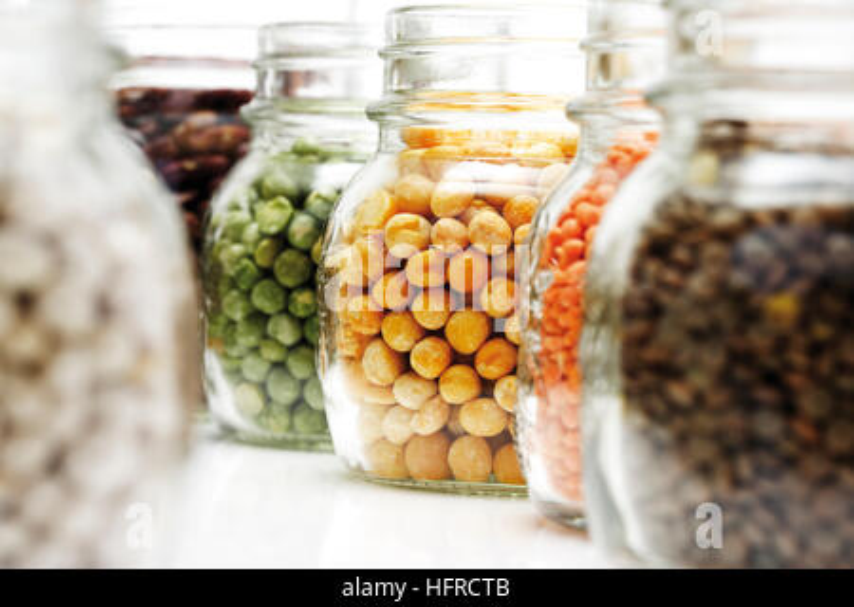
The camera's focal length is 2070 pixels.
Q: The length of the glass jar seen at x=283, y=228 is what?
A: Along its longest axis, the glass jar seen at x=283, y=228 measures 3.5 in.
